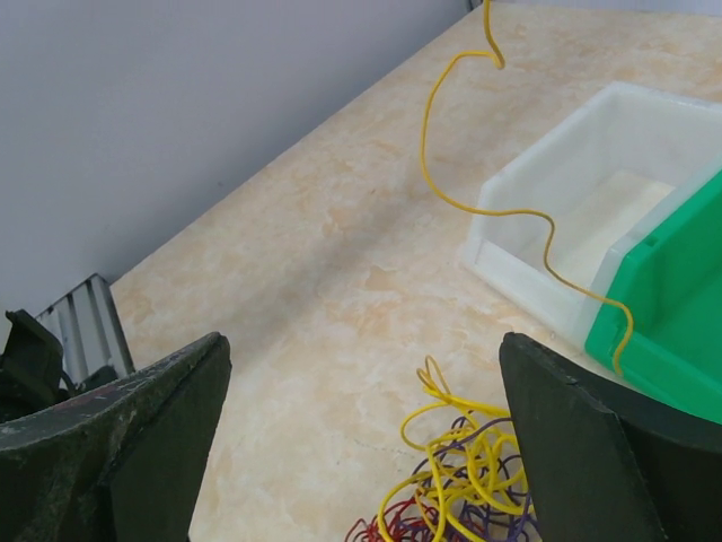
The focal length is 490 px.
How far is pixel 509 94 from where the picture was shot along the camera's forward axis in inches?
22.19

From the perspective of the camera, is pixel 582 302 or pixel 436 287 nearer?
pixel 582 302

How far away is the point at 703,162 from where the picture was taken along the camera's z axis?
1.110 feet

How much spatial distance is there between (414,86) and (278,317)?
15.27 inches

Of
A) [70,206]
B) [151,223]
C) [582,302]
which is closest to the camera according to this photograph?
[582,302]

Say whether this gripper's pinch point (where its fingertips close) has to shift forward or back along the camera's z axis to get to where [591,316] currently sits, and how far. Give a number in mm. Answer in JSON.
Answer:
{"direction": "forward", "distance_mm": 140}

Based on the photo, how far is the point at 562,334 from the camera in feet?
1.015

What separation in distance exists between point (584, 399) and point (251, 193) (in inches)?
24.18

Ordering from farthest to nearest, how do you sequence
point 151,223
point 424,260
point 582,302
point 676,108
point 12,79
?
point 151,223, point 12,79, point 424,260, point 676,108, point 582,302

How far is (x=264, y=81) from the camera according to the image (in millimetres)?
689

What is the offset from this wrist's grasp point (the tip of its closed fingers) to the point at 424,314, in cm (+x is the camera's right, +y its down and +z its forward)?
(5.1, 1.4, 25.5)

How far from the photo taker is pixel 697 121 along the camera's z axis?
322mm

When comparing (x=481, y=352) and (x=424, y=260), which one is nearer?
(x=481, y=352)

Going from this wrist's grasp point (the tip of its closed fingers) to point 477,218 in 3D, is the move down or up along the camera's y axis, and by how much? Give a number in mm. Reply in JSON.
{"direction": "up", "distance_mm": 61}

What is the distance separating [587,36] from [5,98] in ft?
2.221

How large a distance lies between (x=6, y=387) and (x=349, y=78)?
596mm

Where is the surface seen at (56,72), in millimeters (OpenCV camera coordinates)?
(-348, -227, 569)

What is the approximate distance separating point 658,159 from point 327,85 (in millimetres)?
501

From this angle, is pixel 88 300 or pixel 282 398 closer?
pixel 282 398

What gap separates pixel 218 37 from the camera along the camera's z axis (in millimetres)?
636

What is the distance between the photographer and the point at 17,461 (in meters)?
0.062

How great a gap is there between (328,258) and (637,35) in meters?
0.429

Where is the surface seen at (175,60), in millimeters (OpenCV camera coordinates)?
(-234, -266, 623)

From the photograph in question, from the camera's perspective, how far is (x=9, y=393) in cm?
35.5

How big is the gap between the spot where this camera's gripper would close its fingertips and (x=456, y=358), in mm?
231

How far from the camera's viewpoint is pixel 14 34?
53.6 cm

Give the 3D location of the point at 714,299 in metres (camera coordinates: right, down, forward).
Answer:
(0.230, 0.019, 0.305)
